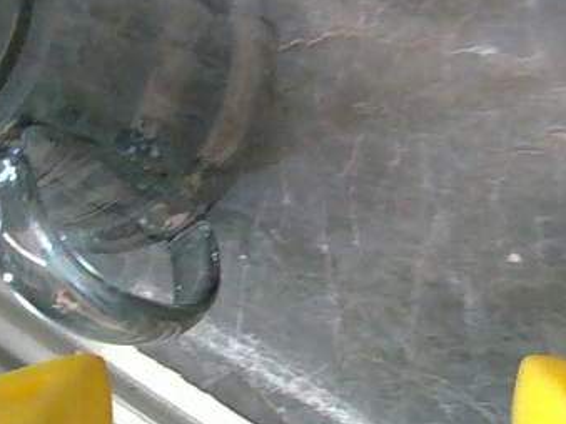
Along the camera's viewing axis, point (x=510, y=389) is 170 millimetres out.
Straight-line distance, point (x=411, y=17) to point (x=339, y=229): 65 millimetres.
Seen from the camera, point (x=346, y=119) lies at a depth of 189 millimetres.
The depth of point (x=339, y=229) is 189 millimetres.
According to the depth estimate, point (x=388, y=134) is 184 millimetres from the camera.
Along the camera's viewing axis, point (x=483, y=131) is 174 millimetres out.
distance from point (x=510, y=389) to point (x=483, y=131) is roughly 68 millimetres
